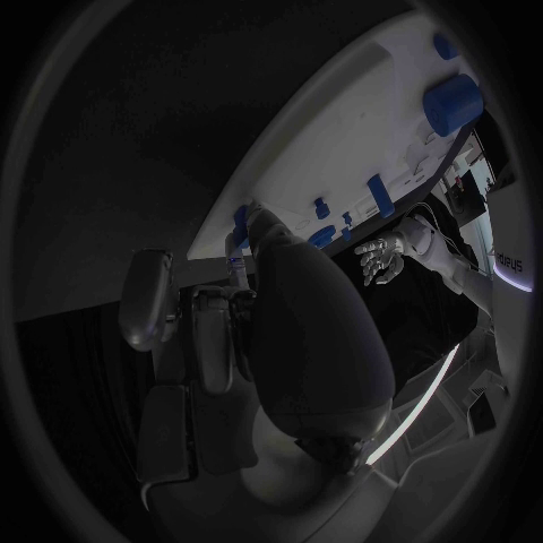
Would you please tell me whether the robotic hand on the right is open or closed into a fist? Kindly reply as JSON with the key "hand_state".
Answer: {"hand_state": "open"}
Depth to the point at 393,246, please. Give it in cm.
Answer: I'd say 37.8 cm.
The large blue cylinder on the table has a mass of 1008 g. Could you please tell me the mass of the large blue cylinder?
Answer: The large blue cylinder has a mass of 1008 g.
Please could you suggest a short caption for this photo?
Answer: Robot at a table with blue objects
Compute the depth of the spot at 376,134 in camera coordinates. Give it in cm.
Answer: Somewhere near 7.4 cm.
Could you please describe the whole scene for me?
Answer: This is a dim, wide-angle view with dark rounded edges, showing a pale table with several blue objects on it. A robotic hand and arm are visible to the right, and large dark robot parts fill the middle and lower left. A bright strip of light curves across the lower right.
